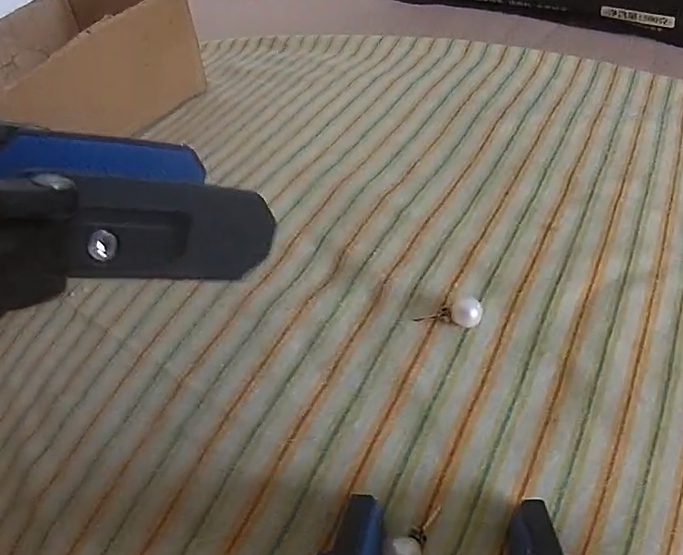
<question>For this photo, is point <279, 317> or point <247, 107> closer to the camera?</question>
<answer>point <279, 317></answer>
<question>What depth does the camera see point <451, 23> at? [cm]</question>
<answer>32.1</answer>
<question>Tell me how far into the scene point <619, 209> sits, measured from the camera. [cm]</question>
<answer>17.7</answer>
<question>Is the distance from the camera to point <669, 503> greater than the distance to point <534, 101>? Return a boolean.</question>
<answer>False</answer>
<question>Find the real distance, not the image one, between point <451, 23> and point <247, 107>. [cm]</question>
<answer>14.4</answer>
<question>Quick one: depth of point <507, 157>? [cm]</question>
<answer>20.6</answer>
